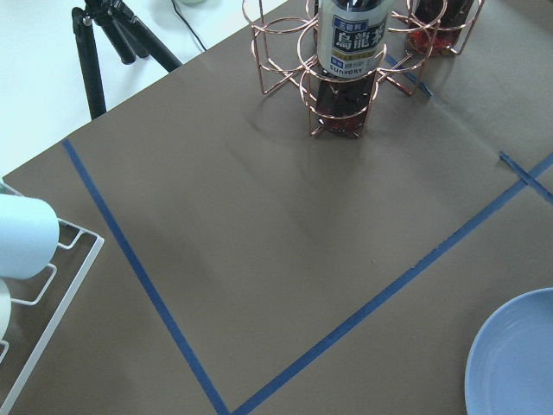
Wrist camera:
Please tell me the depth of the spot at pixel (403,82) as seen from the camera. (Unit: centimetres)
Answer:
50.4cm
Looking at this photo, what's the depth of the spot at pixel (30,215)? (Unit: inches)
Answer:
13.9in
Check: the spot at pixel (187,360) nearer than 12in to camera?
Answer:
Nope
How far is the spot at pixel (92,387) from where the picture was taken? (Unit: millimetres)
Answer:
396mm
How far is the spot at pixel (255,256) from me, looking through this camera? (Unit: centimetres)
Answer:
43.5cm
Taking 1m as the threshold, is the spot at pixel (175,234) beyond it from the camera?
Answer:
Nope
